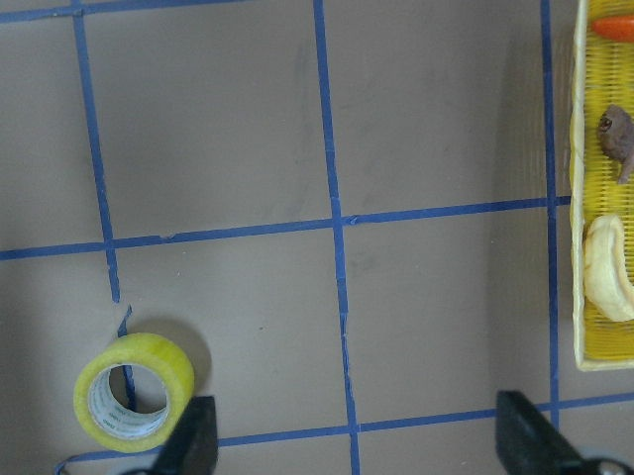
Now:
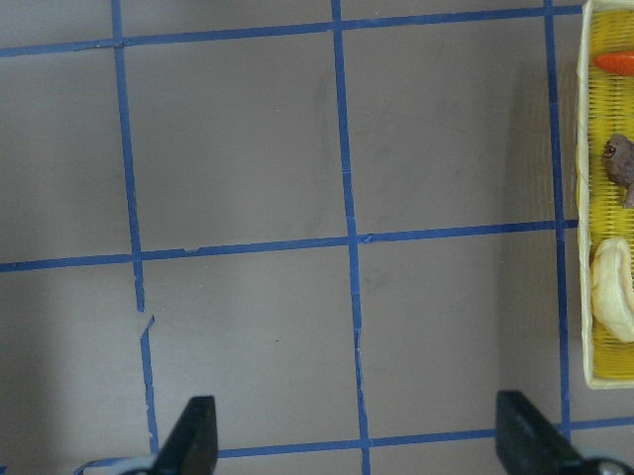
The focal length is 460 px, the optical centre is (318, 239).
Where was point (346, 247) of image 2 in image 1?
[330, 230]
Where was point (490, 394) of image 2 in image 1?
[480, 377]
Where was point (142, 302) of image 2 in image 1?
[117, 292]
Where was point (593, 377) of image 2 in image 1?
[584, 359]
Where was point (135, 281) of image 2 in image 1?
[108, 271]
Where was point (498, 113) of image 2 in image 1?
[490, 84]
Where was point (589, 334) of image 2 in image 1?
[581, 316]
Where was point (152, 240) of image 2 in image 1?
[125, 227]
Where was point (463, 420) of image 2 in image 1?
[452, 402]
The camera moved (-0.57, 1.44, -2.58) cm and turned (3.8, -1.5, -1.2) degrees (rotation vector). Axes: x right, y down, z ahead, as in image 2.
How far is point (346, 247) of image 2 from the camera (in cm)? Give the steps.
Same point in image 1: (330, 230)
Lens distortion: small
Corrected for the turn = (330, 230) rotated by (-3.8, 1.5, 1.2) degrees = (342, 261)
Disparity in y = 261 - 247 = 14 px
Pixels from centre = 261 - 239 = 22 px
Depth = (focal length * move down - pixels from centre * move ahead) / disparity = (460 * 1.44 - 22 * (-2.58)) / 14 = (662.4 - (-56.76)) / 14 = 719.16 / 14 = 51.4 cm
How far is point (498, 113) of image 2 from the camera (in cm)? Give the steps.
Same point in image 1: (490, 84)
Lens distortion: small
Corrected for the turn = (490, 84) rotated by (-3.8, 1.5, 1.2) degrees = (503, 120)
Disparity in y = 120 - 113 = 7 px, too small to triangulate
Depth ~ 51.6 cm
